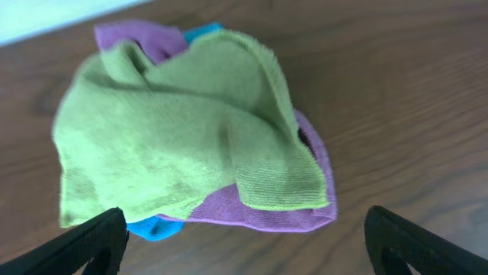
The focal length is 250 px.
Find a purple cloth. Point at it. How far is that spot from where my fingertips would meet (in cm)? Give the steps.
Where the fingertips would meet: at (241, 227), depth ~ 9.5 cm
Purple cloth: at (160, 39), depth ~ 18.1 cm
Ahead = object depth - fingertip depth = 18.1 - 9.5 = 8.6 cm
Right of the fingertips ~ -6.0 cm
Down from the fingertips ~ -10.6 cm
Total distance = sqrt(ahead**2 + right**2 + down**2) = sqrt(8.6**2 + (-6.0)**2 + (-10.6)**2) = 14.9 cm
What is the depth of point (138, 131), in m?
0.192
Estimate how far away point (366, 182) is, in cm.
24.5
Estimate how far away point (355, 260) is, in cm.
23.0
